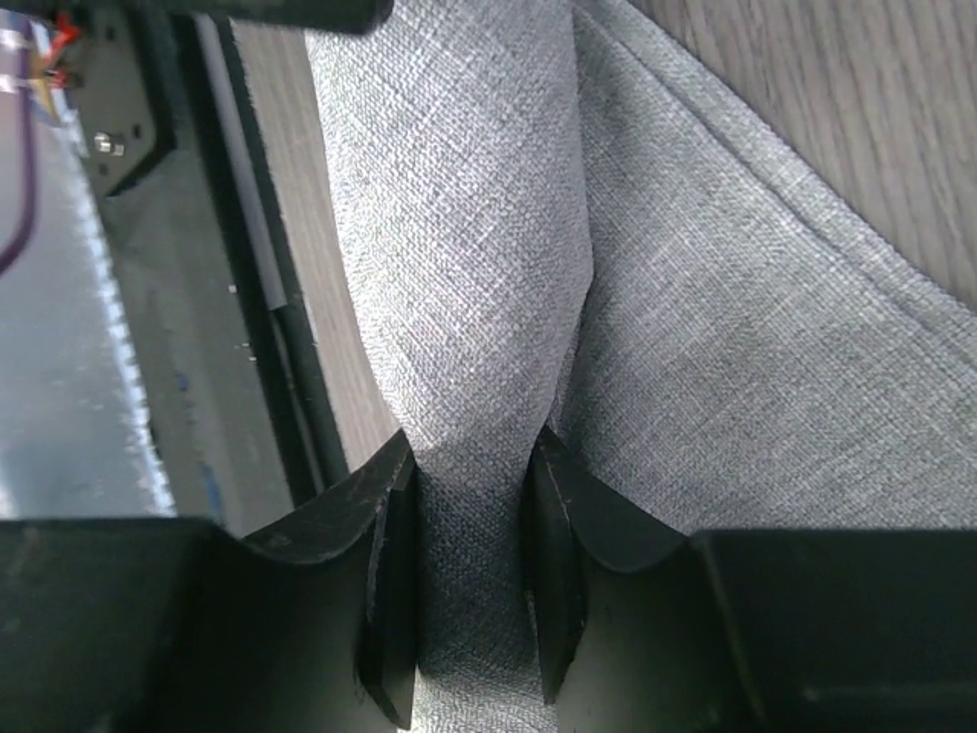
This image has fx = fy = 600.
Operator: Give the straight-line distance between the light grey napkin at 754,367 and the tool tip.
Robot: It measures 0.066 m.
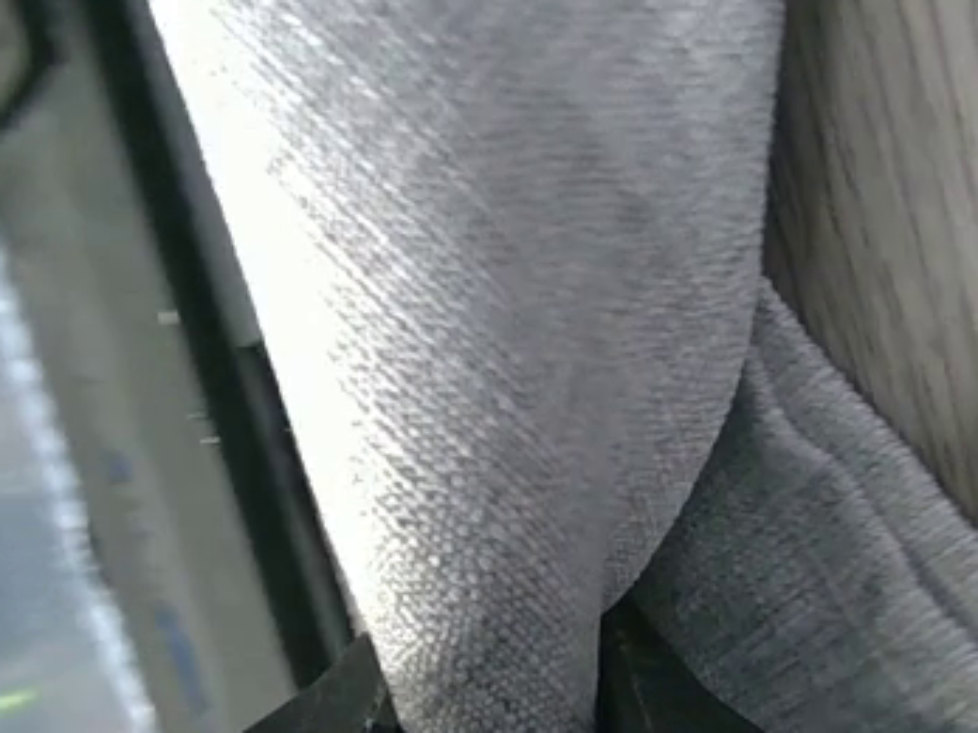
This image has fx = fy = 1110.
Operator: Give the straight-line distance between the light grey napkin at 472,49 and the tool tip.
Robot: It measures 0.080 m.
